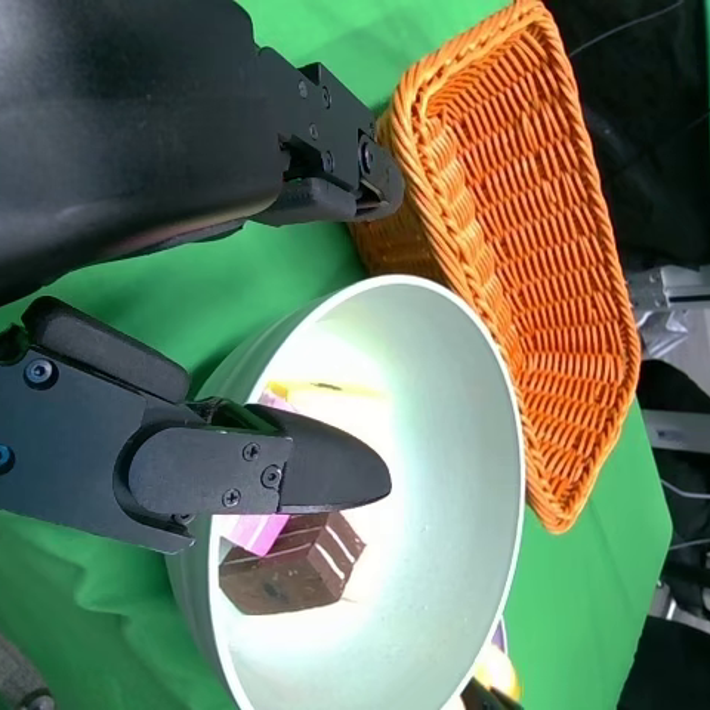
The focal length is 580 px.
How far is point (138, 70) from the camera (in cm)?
8.1
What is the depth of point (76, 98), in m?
0.073
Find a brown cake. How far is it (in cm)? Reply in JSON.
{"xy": [306, 568], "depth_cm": 23.9}
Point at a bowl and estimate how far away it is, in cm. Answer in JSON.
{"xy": [398, 644], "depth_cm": 29.5}
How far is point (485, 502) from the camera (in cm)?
31.6
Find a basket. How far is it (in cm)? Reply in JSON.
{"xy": [500, 221], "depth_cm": 42.7}
